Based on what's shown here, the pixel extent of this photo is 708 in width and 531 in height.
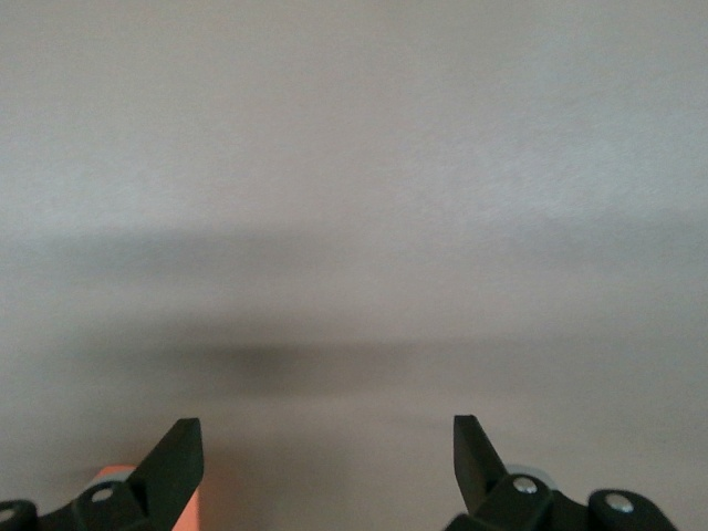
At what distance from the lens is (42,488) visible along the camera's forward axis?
0.286 metres

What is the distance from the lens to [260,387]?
0.909 feet

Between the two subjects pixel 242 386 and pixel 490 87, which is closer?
pixel 490 87

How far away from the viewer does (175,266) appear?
0.265 m

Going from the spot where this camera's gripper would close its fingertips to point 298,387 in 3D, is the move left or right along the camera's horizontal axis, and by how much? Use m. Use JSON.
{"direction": "left", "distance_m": 0.027}

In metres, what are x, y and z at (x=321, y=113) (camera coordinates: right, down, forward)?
(-0.021, -0.093, 0.257)

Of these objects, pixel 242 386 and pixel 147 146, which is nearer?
pixel 147 146

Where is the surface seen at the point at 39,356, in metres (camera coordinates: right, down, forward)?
(-0.205, 0.058, 0.274)

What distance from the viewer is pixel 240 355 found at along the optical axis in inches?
10.79

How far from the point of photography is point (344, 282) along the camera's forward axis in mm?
270

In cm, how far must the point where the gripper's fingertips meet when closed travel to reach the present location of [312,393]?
11.9

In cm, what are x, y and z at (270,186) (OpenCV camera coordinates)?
(-5.3, -5.0, 26.3)

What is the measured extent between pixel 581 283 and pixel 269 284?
0.644 feet

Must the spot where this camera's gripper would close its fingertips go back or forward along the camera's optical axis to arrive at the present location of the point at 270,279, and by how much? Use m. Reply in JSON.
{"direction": "forward", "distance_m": 0.107}

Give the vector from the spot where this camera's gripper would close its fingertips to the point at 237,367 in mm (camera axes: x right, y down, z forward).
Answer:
(-66, 5, 111)

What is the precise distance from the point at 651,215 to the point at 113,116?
332 millimetres

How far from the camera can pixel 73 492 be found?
285 millimetres

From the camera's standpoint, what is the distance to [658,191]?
0.260 meters

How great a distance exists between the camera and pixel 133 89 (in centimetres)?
25.2

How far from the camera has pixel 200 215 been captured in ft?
0.860

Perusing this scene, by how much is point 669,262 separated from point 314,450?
0.842 ft

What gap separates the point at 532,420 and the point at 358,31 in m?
0.267

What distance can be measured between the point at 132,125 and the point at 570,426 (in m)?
0.334

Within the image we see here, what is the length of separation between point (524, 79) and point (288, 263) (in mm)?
181
